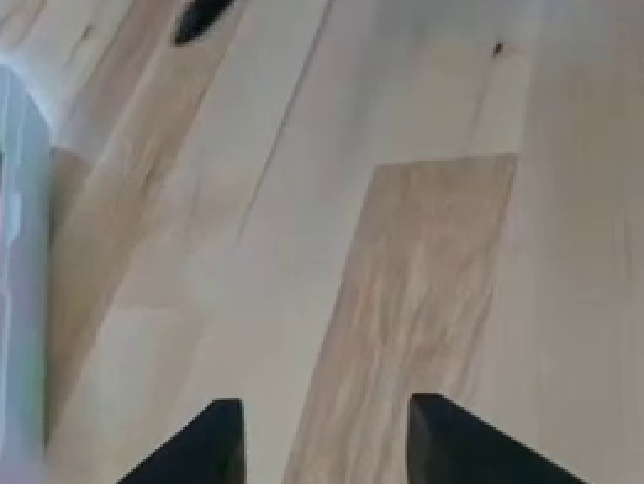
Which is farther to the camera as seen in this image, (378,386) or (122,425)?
(122,425)

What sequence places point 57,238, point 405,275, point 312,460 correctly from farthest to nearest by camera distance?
1. point 57,238
2. point 405,275
3. point 312,460

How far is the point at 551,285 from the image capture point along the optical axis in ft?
0.70

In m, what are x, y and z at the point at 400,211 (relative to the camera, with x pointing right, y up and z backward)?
(0.024, 0.009, -0.252)

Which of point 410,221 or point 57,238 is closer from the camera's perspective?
point 410,221

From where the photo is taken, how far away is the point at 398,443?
0.661ft

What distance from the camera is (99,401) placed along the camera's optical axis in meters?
0.25

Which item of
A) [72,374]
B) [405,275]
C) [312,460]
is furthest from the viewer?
[72,374]

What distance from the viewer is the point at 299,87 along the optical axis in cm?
31.4

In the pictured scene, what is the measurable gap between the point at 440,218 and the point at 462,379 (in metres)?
0.06

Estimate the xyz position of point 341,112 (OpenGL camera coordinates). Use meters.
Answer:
(0.006, 0.046, -0.294)

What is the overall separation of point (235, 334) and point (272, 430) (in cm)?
3.9

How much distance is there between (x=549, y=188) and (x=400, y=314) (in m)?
0.06

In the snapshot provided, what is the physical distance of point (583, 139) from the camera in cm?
24.1

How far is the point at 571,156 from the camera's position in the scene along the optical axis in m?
0.24

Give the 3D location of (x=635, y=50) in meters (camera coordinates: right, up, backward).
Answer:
(0.095, 0.058, -0.256)

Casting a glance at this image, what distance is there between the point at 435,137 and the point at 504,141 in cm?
2.3

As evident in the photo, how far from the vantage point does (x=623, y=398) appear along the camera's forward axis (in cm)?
18.7

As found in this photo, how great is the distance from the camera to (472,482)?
80mm

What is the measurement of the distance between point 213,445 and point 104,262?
0.22 m

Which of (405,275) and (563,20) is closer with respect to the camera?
(405,275)

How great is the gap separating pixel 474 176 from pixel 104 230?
0.470 ft

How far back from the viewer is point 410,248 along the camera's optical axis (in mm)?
241
